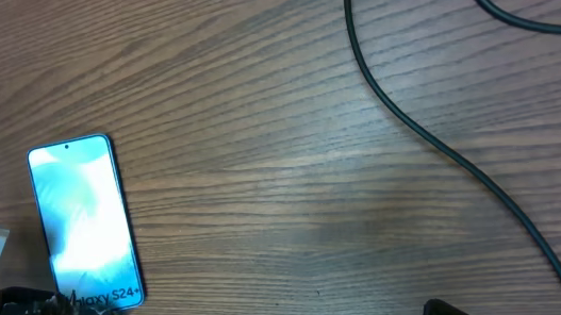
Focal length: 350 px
the phone length estimate - 6 inches
